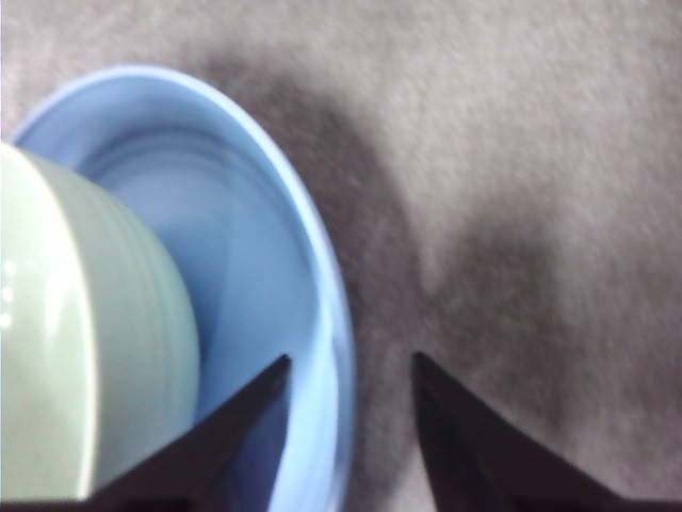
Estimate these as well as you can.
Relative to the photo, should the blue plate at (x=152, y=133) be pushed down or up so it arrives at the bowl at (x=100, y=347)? down
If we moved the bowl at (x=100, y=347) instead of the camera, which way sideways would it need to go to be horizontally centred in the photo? right
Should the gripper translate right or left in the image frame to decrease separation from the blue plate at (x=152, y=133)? left
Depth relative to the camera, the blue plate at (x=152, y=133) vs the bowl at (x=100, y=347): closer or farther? farther
